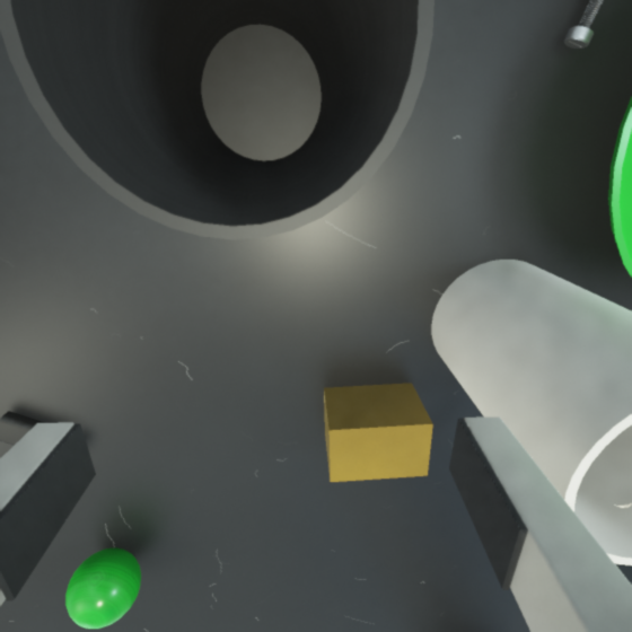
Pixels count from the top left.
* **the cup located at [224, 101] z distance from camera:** 6 inches.
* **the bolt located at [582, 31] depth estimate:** 6 inches.
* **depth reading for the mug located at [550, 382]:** 5 inches.
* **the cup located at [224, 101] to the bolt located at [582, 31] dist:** 6 inches.
